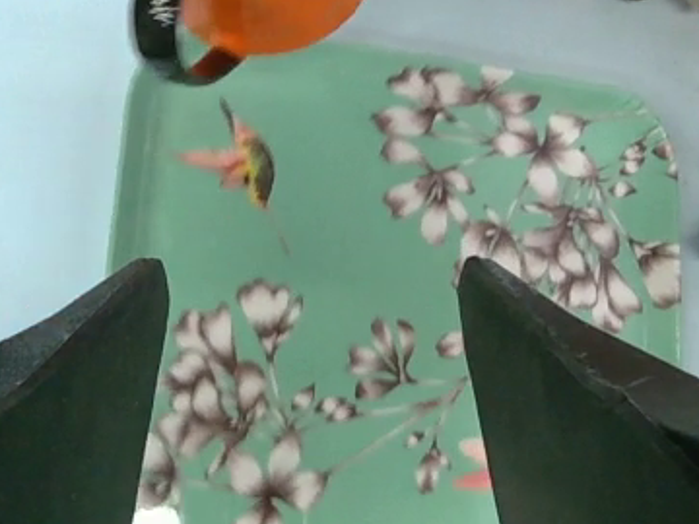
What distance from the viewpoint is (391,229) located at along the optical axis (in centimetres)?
39.6

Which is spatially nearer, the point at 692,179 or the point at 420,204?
the point at 420,204

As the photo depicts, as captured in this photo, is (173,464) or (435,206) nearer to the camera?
(173,464)

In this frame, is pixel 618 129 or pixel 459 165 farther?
pixel 618 129

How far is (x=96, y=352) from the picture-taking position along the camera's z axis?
0.104 meters

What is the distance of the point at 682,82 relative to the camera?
467 millimetres

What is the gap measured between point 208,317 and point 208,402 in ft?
0.130

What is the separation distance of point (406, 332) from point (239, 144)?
128 mm

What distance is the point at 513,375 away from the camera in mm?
117

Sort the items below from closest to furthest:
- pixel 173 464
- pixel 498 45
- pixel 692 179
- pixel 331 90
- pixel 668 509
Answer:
pixel 668 509 < pixel 173 464 < pixel 331 90 < pixel 498 45 < pixel 692 179

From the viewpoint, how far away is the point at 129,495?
12.3 centimetres

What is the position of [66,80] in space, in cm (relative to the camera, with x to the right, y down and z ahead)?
(-13.7, -8.8, 35.5)

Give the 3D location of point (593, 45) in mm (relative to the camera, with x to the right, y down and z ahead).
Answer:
(146, -130, 449)

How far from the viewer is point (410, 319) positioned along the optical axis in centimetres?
39.6

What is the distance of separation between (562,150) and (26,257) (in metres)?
0.290

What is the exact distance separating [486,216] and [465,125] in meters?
0.051

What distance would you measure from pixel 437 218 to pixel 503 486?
287 mm

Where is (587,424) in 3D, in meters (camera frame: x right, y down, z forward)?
(0.026, 0.017, 0.086)

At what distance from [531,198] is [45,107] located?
25.8 centimetres

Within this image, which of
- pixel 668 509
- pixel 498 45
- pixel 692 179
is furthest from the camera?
pixel 692 179

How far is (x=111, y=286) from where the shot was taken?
123 mm

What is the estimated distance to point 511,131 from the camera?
16.65 inches

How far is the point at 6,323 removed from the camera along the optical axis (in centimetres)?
34.1
